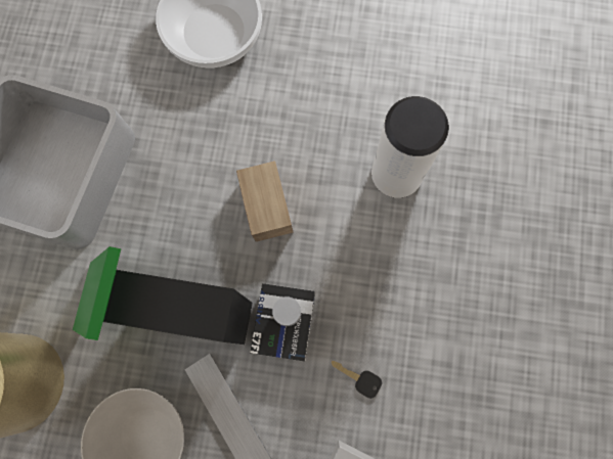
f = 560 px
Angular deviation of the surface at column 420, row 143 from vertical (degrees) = 90
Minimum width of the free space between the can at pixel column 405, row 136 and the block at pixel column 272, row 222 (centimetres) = 9.2
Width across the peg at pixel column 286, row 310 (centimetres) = 2.5
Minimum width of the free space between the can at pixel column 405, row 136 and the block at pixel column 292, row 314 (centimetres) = 12.4
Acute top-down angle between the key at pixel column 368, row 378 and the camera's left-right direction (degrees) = 31
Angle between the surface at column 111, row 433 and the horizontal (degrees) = 55
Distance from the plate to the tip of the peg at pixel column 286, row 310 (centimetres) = 1.6
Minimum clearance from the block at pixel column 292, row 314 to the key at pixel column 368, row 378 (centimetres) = 2.5
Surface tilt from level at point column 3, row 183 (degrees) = 0
